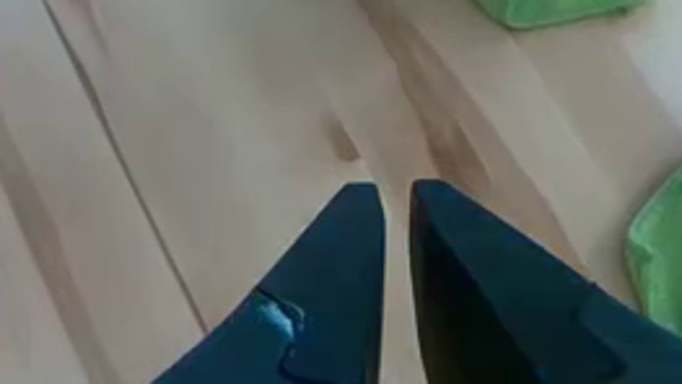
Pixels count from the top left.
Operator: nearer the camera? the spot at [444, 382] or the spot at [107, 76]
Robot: the spot at [444, 382]
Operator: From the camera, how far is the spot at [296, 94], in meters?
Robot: 0.351 meters
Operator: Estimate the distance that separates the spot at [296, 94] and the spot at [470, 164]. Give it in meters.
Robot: 0.078 meters
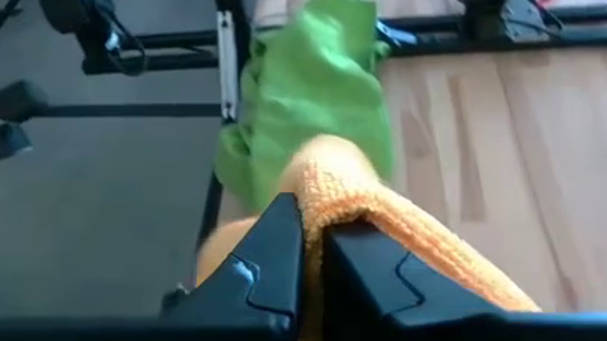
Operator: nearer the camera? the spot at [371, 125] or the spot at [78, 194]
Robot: the spot at [371, 125]
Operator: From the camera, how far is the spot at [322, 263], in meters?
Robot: 0.092 meters
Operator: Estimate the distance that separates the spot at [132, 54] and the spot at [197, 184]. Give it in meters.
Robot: 1.043 meters
